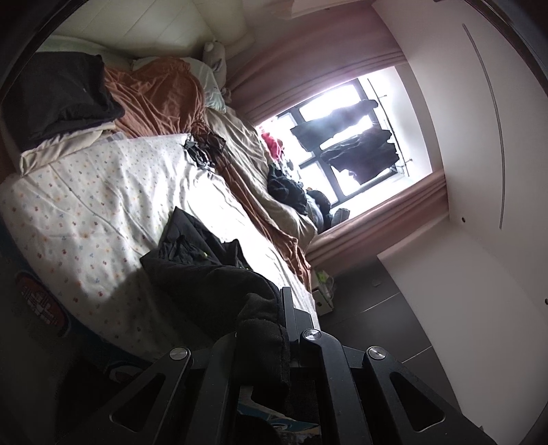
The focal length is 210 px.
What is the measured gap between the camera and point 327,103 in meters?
2.331

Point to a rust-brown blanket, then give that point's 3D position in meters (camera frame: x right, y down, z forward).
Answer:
(160, 99), at (-0.482, -0.580, 0.651)

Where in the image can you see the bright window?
(342, 136)

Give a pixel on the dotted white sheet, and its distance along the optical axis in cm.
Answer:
(102,205), 28.8 cm

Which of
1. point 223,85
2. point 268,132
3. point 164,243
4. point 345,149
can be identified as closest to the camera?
point 164,243

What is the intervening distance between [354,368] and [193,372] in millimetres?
59

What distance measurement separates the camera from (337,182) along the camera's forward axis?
9.504 ft

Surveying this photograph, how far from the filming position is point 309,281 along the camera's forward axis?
1406 millimetres

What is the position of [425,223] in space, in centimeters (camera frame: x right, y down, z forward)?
(185.2, -16.4, 210.5)

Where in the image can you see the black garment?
(212,274)

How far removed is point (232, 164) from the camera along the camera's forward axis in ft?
3.589

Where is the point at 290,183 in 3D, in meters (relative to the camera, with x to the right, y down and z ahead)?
(0.129, -0.435, 1.676)

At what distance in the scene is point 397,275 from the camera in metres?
1.988

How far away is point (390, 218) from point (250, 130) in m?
1.645

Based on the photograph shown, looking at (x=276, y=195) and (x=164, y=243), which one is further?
(x=276, y=195)

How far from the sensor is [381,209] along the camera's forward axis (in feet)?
6.417

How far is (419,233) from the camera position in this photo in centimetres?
219.3

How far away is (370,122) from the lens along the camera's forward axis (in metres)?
2.282

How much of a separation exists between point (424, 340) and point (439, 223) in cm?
154.7

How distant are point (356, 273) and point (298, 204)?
3.995 feet

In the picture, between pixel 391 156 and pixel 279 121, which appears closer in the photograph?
pixel 391 156
